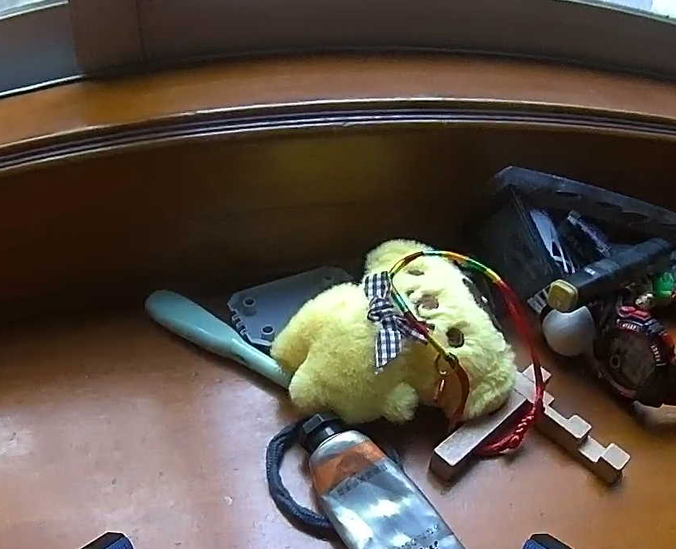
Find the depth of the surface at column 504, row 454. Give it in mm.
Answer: That's 245 mm.
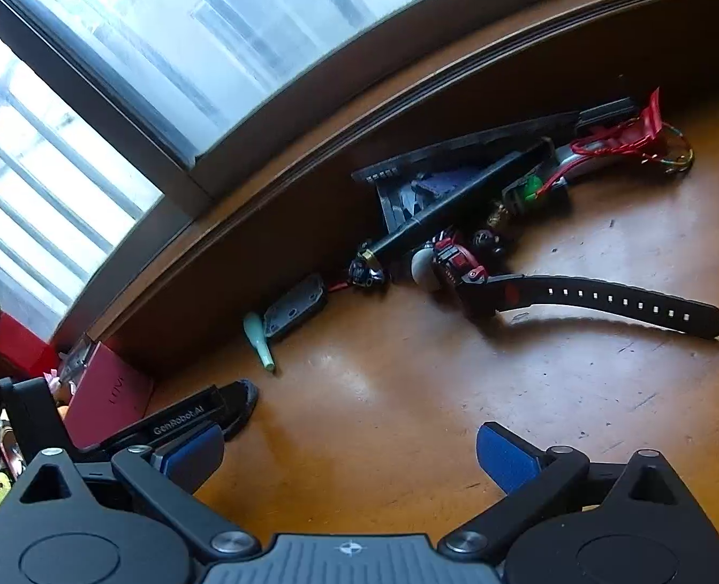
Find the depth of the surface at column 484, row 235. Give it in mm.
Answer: That's 227 mm.
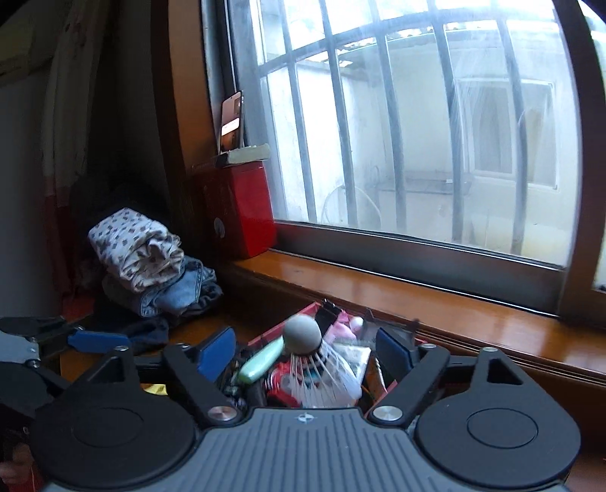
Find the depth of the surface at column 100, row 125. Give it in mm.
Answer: That's 738 mm.
